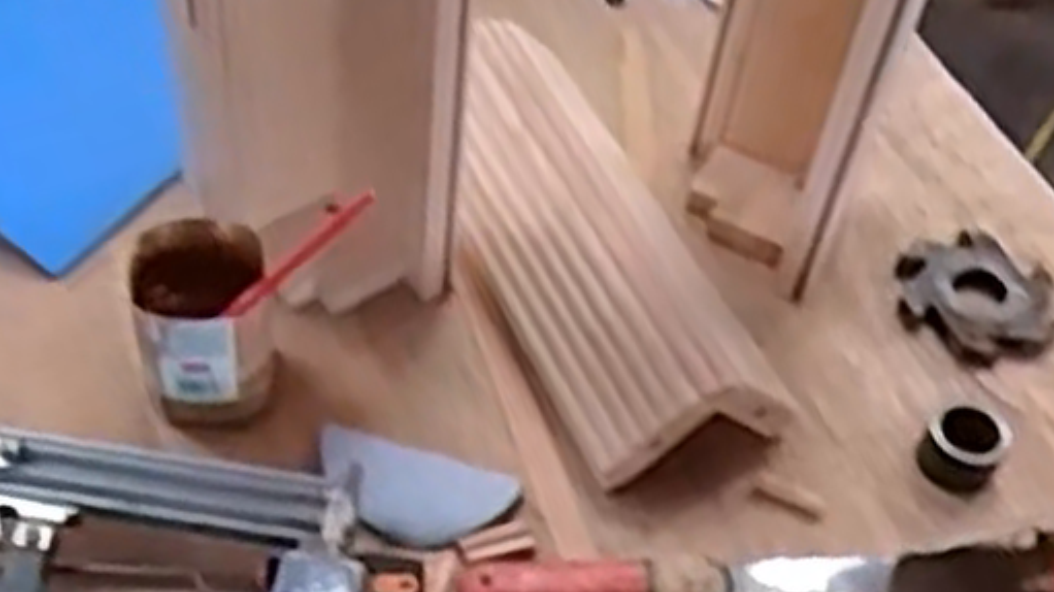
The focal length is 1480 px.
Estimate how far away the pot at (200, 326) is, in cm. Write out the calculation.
Edges: (198, 216), (198, 427)
Physical size ~ 12.0 cm
Size in pixels = 427 - 216 = 211 px
Depth = focal length * physical size / size in pixels = 1480 * 12.0 / 211 = 84.2 cm
